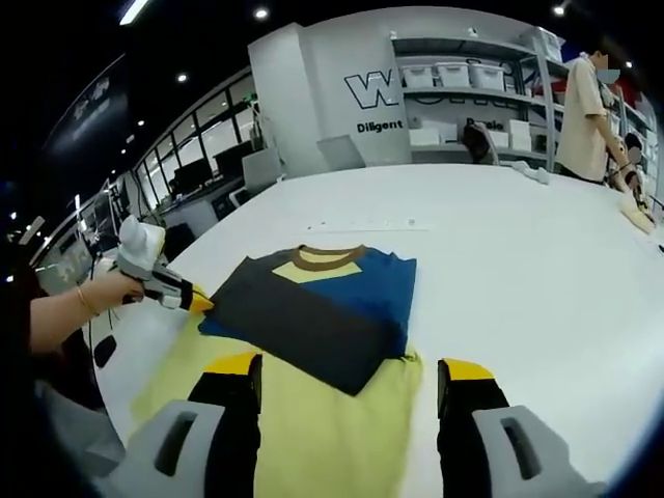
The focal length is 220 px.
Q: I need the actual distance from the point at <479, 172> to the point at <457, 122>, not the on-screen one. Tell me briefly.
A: Just about 1.9 meters.
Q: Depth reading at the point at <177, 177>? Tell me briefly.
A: 2.0 meters or so.
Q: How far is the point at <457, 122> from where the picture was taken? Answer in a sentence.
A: The point at <457, 122> sits about 1.9 meters away.
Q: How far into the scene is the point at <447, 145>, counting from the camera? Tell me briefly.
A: 1.6 meters.
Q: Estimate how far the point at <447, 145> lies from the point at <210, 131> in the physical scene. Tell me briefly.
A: Best guess: 3.9 meters.
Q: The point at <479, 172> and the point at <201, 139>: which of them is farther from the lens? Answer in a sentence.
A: That would be the point at <201, 139>.
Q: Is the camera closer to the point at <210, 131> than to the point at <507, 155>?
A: no
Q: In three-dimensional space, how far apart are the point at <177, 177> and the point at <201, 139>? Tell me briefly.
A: 1.8 meters or so.
